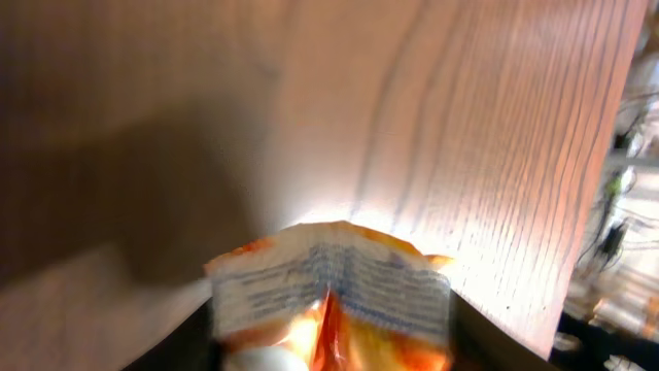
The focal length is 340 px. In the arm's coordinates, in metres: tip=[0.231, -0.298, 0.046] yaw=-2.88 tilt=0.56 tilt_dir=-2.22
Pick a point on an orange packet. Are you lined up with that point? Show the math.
Orange packet: at (335, 294)
Where the gripper would land: (325, 306)
Gap right in the picture ~ -0.009 m (measured parallel to the ground, though from here the point appears right of the landing spot)
Gap up in the picture ~ 0.014 m
Picture right, in the arm's axes = (cos(yaw), sin(yaw)) = (cos(-2.88), sin(-2.88)) = (-0.966, -0.259)
Picture up, in the arm's axes = (-sin(yaw), cos(yaw)) = (0.259, -0.966)
Move = gap right * picture right + gap up * picture up = -0.009 * (-0.966, -0.259) + 0.014 * (0.259, -0.966) = (0.012, -0.011) m
New position = tip + move = (0.231, -0.298) + (0.012, -0.011) = (0.243, -0.309) m
Length of the move = sqrt(0.012**2 + (-0.011)**2) = 0.016 m
Lined up (within 0.02 m)? 0.016 < 0.02, so yes
